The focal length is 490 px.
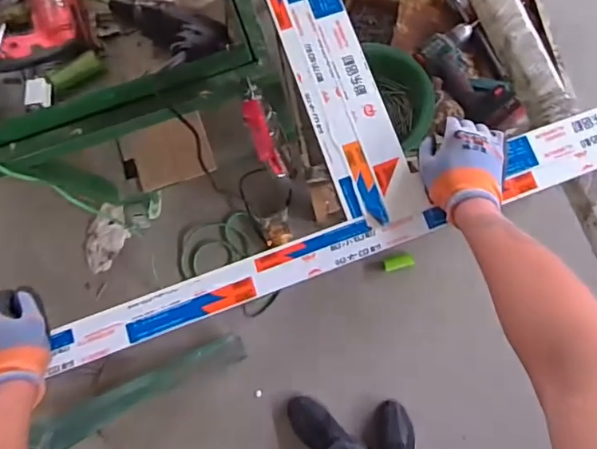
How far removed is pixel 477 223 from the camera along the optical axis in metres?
0.532

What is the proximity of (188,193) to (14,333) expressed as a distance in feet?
3.080

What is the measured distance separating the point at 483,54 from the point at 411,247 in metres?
0.663

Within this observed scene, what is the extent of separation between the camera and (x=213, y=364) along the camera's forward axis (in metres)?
1.337

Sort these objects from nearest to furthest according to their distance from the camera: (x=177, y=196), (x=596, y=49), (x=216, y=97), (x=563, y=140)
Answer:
(x=563, y=140) < (x=216, y=97) < (x=177, y=196) < (x=596, y=49)

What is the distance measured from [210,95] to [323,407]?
96.1 centimetres

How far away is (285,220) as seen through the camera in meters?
1.514

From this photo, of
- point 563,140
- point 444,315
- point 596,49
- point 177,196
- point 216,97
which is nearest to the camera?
point 563,140

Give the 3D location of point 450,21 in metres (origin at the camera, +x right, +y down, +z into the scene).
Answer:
(0.321, -0.427, 0.956)

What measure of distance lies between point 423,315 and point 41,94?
107.0cm

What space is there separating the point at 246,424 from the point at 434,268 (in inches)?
25.06

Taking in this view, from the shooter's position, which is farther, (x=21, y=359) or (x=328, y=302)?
(x=328, y=302)

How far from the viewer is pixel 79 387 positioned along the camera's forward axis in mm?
1409

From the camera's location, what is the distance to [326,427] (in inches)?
56.38

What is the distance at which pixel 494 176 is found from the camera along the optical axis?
0.577m

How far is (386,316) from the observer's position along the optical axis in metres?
1.454

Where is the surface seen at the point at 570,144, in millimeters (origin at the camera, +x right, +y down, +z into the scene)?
(363, -106, 603)

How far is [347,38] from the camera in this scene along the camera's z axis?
2.098ft

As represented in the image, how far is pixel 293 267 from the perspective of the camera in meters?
0.618

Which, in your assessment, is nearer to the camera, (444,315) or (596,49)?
(444,315)

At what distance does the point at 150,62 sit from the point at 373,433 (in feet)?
3.642

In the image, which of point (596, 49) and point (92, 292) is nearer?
point (92, 292)

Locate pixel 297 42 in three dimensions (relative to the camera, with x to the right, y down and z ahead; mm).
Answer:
(0, -249, 647)
